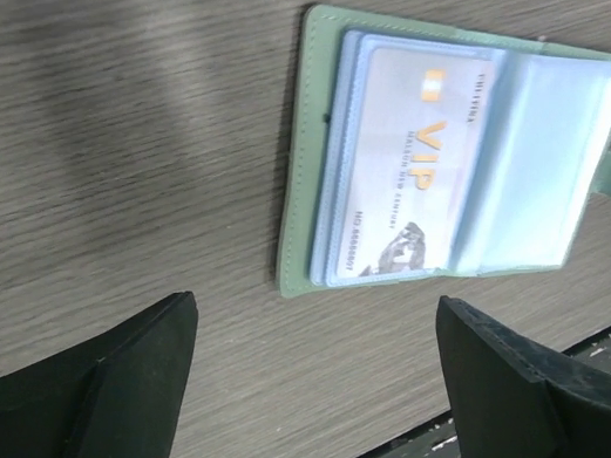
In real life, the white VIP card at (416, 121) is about 3.6 in long.
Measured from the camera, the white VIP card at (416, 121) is 7.2 in away.
